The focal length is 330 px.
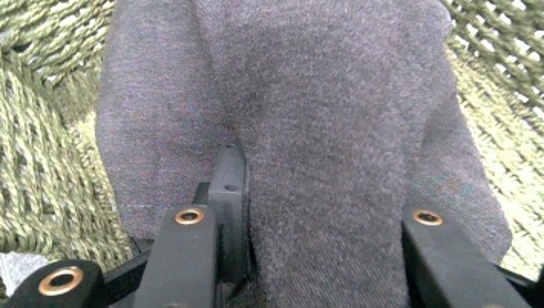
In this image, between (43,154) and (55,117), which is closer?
(43,154)

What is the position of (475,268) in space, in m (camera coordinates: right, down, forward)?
(0.037, 0.021, 0.060)

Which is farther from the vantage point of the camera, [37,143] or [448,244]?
[37,143]

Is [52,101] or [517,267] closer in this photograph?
[517,267]

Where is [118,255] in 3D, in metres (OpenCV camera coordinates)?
(-0.089, 0.059, 0.190)

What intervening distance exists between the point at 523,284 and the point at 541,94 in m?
0.17

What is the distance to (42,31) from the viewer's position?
211 mm

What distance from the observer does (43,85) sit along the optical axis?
0.772ft

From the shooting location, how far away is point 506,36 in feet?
0.61

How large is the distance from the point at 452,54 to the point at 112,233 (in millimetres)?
245

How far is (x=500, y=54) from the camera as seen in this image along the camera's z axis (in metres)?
0.20

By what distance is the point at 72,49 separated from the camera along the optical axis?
0.23 meters

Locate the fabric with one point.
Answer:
(324, 131)

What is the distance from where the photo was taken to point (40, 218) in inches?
5.68

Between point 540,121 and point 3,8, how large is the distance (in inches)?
12.58

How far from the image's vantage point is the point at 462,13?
0.20 metres

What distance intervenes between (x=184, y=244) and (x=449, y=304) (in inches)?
1.87

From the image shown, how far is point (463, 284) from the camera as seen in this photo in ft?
0.19
